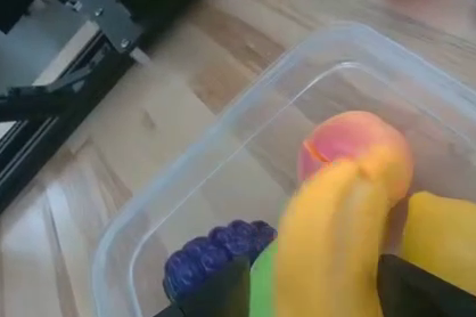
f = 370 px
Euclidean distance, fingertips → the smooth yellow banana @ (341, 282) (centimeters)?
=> Roughly 0.9 centimetres.
